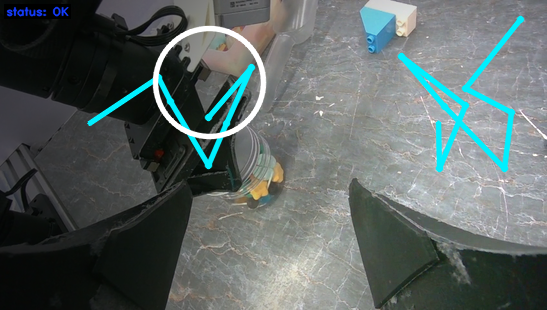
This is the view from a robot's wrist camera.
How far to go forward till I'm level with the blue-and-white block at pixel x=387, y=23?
~0.264 m
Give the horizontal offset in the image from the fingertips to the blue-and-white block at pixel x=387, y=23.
Right 0.145 m
